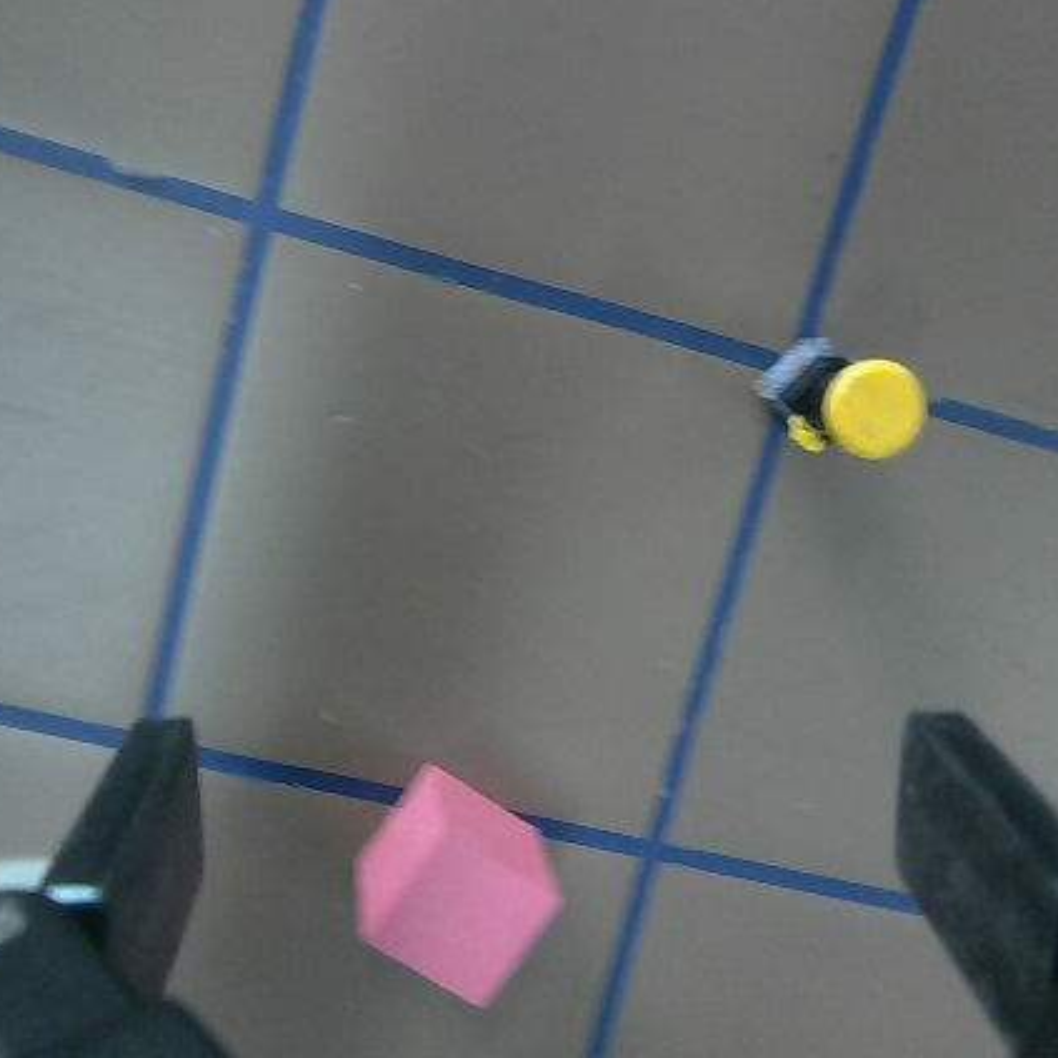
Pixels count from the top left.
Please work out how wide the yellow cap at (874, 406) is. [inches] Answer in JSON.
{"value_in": 1.5}

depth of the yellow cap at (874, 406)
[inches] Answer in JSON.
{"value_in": 17.3}

